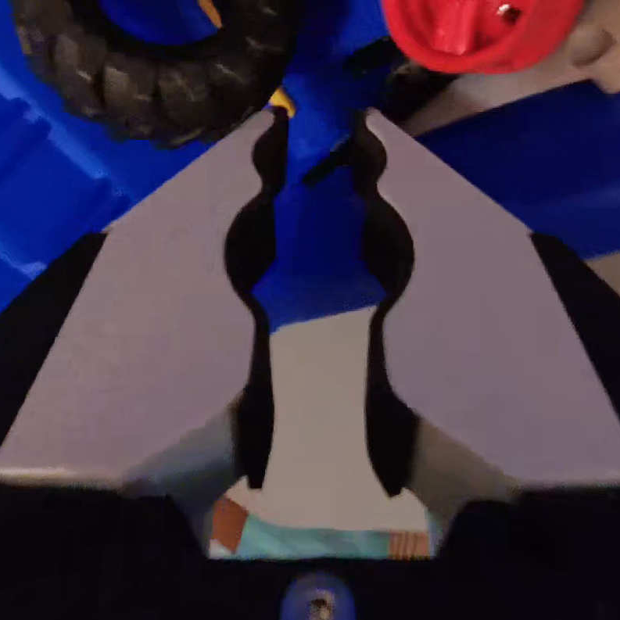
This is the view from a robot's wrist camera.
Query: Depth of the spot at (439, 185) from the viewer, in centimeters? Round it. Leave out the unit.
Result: 10
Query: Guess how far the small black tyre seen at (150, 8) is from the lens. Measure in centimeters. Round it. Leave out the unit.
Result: 13
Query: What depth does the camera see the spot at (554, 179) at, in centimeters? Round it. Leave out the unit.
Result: 11
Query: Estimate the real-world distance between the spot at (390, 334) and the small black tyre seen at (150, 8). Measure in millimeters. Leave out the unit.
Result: 101
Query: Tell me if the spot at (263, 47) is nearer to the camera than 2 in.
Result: no
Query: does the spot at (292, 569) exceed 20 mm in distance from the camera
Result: yes
